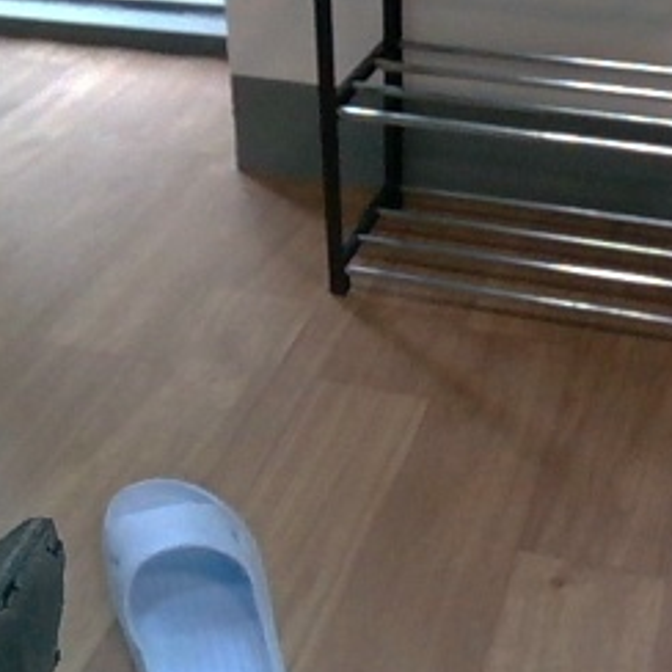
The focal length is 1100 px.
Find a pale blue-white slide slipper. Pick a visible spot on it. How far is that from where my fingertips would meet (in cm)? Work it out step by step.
Where the fingertips would meet: pixel (513, 556), depth ~ 10.0 cm
Pale blue-white slide slipper: pixel (191, 599), depth ~ 76.0 cm
Ahead = object depth - fingertip depth = 76.0 - 10.0 = 66.0 cm
Right of the fingertips ~ -17.1 cm
Down from the fingertips ~ 17.8 cm
Straight-line distance = sqrt(ahead**2 + right**2 + down**2) = sqrt(66.0**2 + (-17.1)**2 + 17.8**2) = 70.5 cm
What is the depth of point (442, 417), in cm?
92.8
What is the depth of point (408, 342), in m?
1.020
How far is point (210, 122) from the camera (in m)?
1.452
